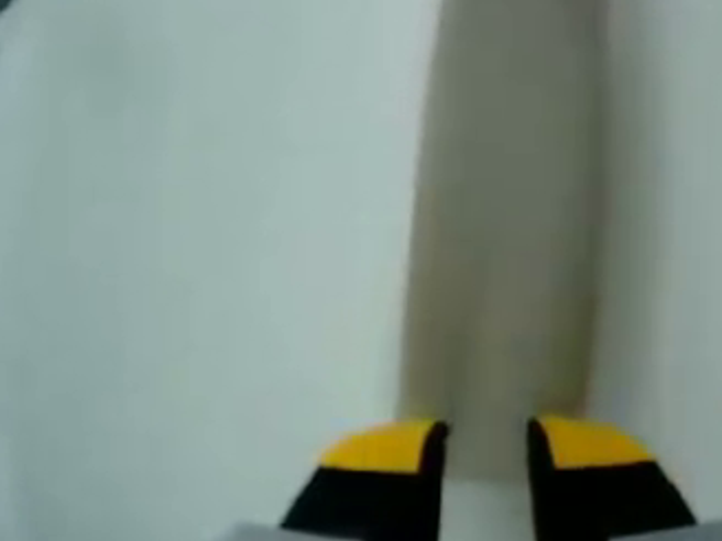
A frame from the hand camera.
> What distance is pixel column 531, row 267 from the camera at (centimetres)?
~12.1 cm
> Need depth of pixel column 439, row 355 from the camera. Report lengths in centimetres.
~12.9 cm
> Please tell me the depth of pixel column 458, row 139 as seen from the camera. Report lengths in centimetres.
~13.0 cm
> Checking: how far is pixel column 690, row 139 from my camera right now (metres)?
~0.129 m
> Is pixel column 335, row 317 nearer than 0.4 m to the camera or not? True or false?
true
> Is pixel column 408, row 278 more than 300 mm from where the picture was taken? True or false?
false
